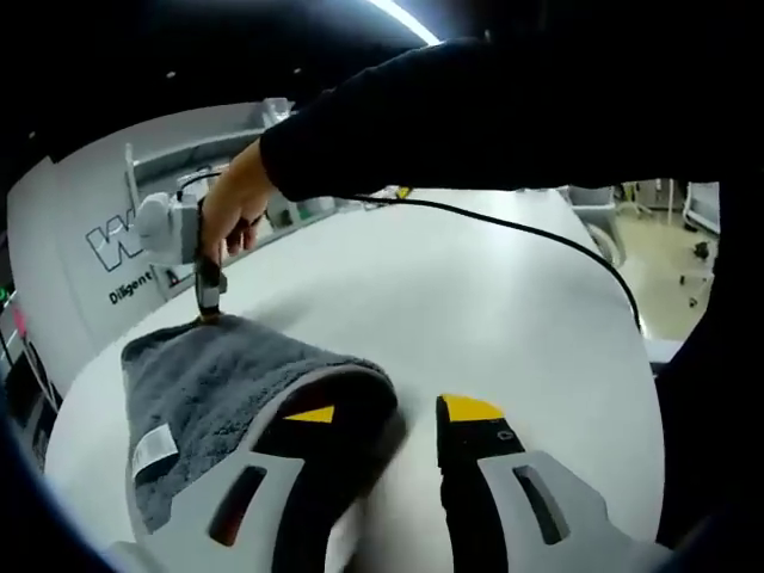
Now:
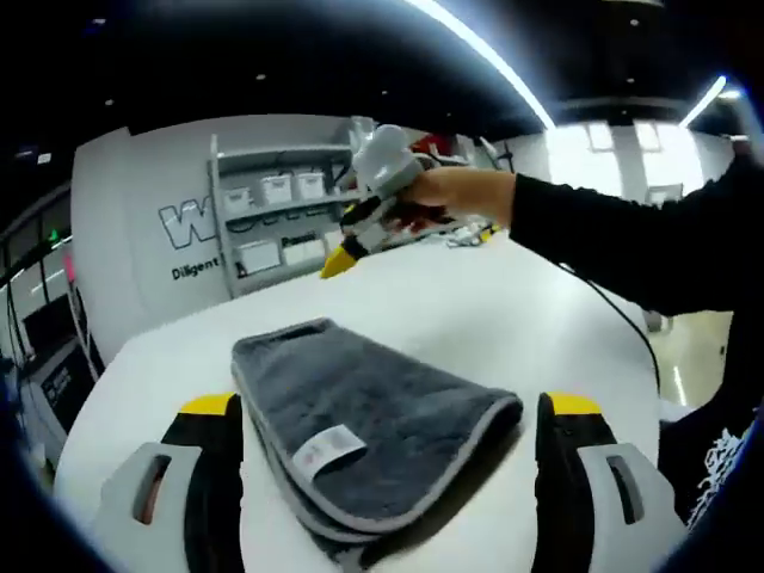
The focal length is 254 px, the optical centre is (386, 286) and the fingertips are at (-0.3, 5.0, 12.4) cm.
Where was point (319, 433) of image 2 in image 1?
[144, 437]
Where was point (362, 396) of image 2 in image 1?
[196, 388]
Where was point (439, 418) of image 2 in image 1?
[250, 401]
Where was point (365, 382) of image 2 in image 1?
[210, 369]
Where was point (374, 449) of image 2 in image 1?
[184, 455]
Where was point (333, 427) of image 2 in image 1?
[156, 429]
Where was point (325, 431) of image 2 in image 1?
[148, 434]
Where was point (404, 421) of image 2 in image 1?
[221, 416]
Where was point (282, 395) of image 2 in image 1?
[145, 397]
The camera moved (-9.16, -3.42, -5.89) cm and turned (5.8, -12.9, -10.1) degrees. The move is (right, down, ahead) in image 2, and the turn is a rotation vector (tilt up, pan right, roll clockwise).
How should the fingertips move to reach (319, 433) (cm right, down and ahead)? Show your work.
Match in image 1: (144, 437)
Lens distortion: too large to triangulate
Estimated depth ≈ 15.8 cm
Right of the camera ≈ -4.9 cm
Down from the camera ≈ 10.8 cm
Offset = (right, down, depth) − fingertips = (-4.9, 10.8, 15.8) − (-0.3, 5.0, 12.4) = (-4.6, 5.8, 3.4) cm
Between the fingers? no
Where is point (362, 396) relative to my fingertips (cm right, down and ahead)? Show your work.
Match in image 1: (196, 388)
Lens distortion: too large to triangulate
Estimated depth ≈ 21.1 cm
Right of the camera ≈ -2.1 cm
Down from the camera ≈ 9.9 cm
Offset = (right, down, depth) − fingertips = (-2.1, 9.9, 21.1) − (-0.3, 5.0, 12.4) = (-1.8, 4.9, 8.7) cm
Between the fingers? no
